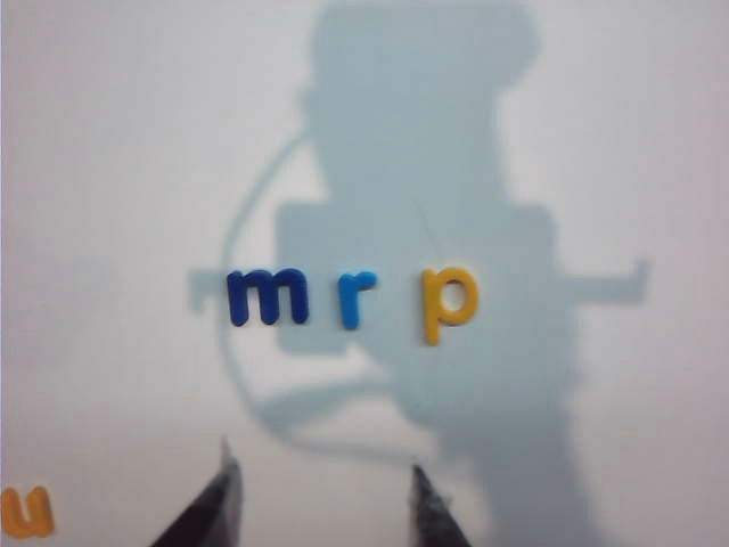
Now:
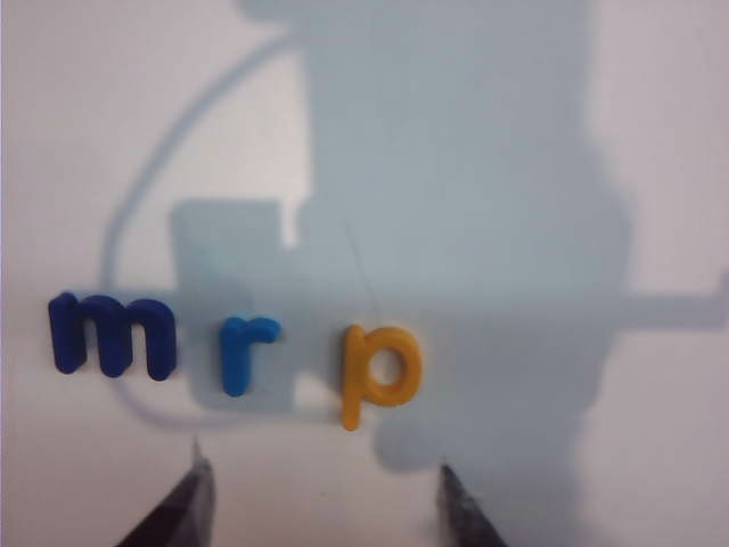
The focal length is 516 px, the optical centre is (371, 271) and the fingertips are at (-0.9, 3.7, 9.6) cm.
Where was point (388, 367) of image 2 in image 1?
[454, 295]
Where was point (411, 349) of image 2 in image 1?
[469, 278]
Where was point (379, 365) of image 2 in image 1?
[448, 293]
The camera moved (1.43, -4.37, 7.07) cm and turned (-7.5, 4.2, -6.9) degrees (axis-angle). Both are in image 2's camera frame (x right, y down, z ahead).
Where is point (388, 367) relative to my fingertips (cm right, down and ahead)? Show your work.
Same point in image 1: (454, 295)
Lens distortion: small
Without the rotation = (454, 295) rotated by (7.5, -4.2, 6.9) degrees = (416, 235)
Shift in y = 235 − 367 = -132 px
Pixels from centre = 235 − 271 = -36 px
Depth = (focal length × move down − pixels from centre × move ahead) / shift = (516 × (-4.37) − (-36) × 7.07) / (-132) = (-2254.92 − (-254.52)) / (-132) = -2000.4 / (-132) = 15.2 cm
Right of the camera = (x − centre x) × depth / focal length = (388 − 371) × 15.2 / 516 = 0.5 cm
Down from the camera = (y − centre y) × depth / focal length = (367 − 271) × 15.2 / 516 = 2.8 cm
Offset = (right, down, depth) − fingertips = (0.5, 2.8, 15.2) − (-0.9, 3.7, 9.6) = (1.4, -0.9, 5.6) cm
Between the fingers? no
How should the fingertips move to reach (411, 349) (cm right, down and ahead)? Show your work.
Same point in image 1: (469, 278)
Lens distortion: small
Without the rotation = (469, 278) rotated by (7.5, -4.2, 6.9) degrees = (433, 220)
Shift in y = 220 − 349 = -129 px
Pixels from centre = 220 − 271 = -51 px
Depth = (focal length × move down − pixels from centre × move ahead) / shift = (516 × (-4.37) − (-51) × 7.07) / (-129) = (-2254.92 − (-360.57)) / (-129) = -1894.35 / (-129) = 14.7 cm
Right of the camera = (x − centre x) × depth / focal length = (411 − 371) × 14.7 / 516 = 1.1 cm
Down from the camera = (y − centre y) × depth / focal length = (349 − 271) × 14.7 / 516 = 2.2 cm
Offset = (right, down, depth) − fingertips = (1.1, 2.2, 14.7) − (-0.9, 3.7, 9.6) = (2.0, -1.5, 5.1) cm
Between the fingers? no
